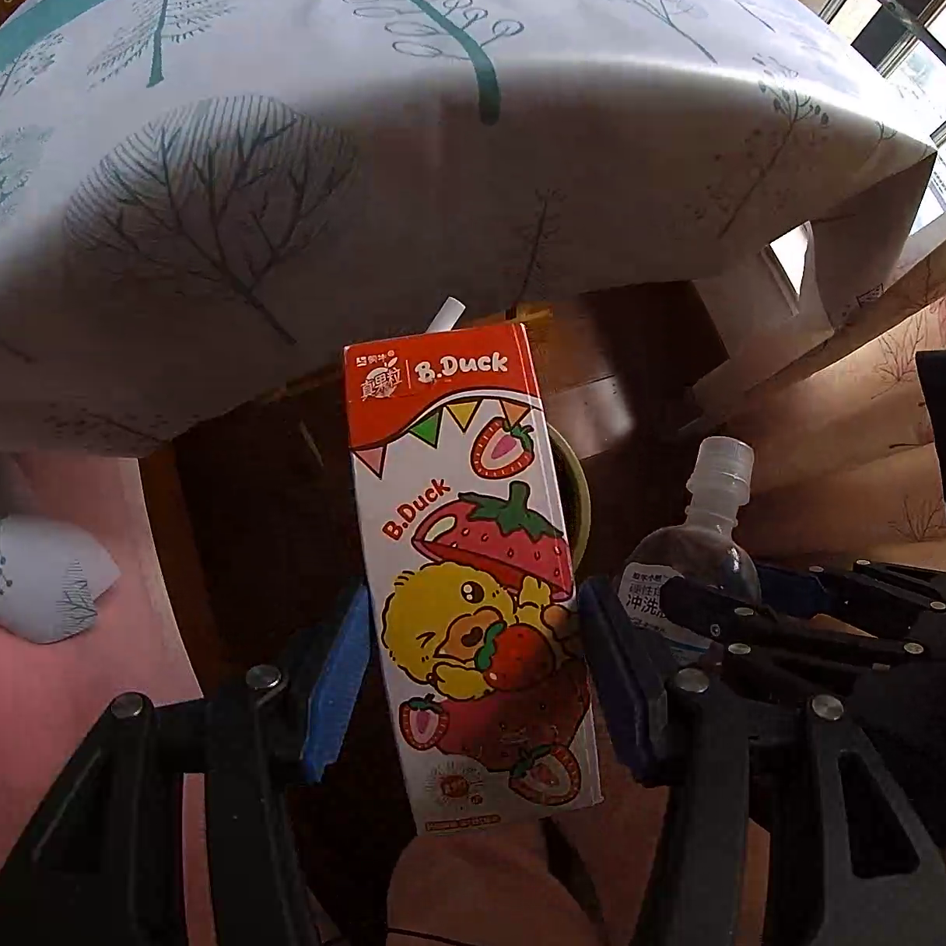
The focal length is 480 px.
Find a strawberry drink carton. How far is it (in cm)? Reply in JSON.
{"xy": [473, 562], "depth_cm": 11.2}
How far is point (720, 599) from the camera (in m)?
0.14
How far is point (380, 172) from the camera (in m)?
0.11
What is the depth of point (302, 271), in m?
0.14
